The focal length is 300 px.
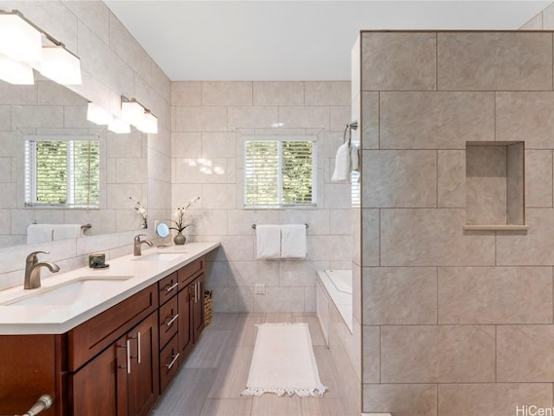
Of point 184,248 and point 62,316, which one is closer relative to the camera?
point 62,316

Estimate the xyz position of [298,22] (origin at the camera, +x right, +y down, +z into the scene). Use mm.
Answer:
(172, -1469, 2371)

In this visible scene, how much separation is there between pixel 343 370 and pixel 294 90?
283cm

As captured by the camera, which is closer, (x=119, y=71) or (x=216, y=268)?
(x=119, y=71)

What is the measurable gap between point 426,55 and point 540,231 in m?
1.02

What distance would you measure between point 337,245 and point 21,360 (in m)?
2.84

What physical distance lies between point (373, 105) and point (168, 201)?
263cm

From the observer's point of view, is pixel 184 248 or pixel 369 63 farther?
pixel 184 248

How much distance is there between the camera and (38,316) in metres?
1.08

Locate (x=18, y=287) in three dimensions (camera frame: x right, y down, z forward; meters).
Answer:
(-1.26, 0.39, 1.49)

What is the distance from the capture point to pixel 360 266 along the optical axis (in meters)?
1.46

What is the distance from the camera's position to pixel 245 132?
11.3 feet

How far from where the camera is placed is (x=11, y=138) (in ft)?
4.84

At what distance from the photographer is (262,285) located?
11.2 feet

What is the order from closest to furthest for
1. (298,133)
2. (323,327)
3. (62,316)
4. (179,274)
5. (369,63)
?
(62,316) → (369,63) → (179,274) → (323,327) → (298,133)

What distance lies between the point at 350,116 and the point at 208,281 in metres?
2.48

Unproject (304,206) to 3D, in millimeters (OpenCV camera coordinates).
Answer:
(316, -24, 3423)

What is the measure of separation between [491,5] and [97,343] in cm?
317

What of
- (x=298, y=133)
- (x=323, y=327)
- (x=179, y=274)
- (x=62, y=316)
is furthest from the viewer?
(x=298, y=133)

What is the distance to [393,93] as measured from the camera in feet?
4.70

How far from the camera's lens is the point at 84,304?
47.0 inches

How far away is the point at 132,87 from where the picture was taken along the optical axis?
263 centimetres

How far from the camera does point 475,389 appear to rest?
4.72ft
